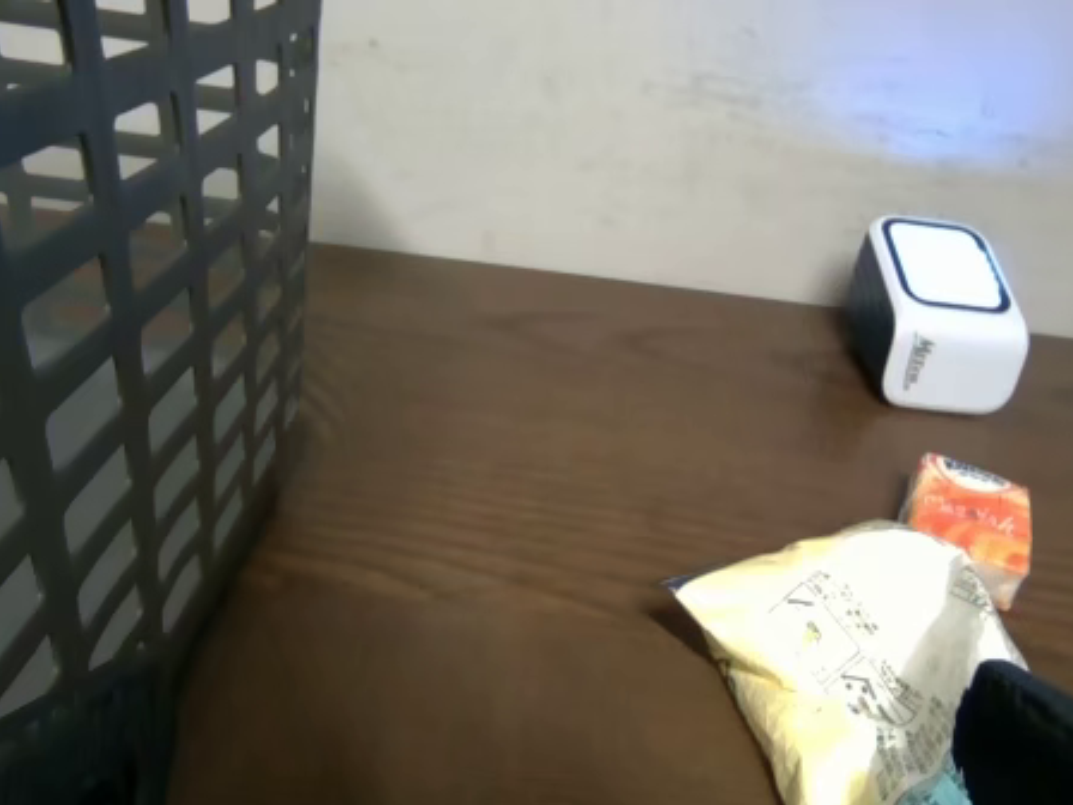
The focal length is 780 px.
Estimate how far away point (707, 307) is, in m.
0.569
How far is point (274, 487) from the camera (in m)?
0.334
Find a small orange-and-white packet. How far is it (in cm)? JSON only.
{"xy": [968, 506], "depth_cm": 34.5}
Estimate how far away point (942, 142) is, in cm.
53.4
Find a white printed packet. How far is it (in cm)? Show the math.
Pixel: (851, 626)
Opposite edges: (768, 752), (1005, 633)
Apparent size = √((1005 - 768)² + (752 - 633)²) = 265 px
Real size ≈ 9.1 cm
Depth = focal length · real size / apparent size = 780 · 9.1 / 265 = 26.8 cm
